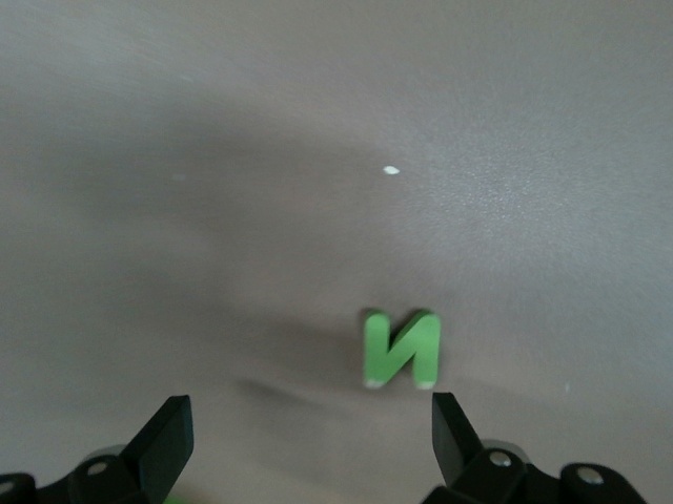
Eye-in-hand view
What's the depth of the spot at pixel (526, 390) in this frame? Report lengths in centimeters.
17.2 cm.
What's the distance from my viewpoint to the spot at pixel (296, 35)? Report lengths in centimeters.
14.6 cm.
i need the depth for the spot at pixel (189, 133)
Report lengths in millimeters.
153 mm.
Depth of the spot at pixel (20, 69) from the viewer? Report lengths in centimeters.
14.8 cm.
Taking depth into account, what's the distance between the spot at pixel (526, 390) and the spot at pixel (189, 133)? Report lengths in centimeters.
17.2 cm.
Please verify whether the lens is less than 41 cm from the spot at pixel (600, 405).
Yes.
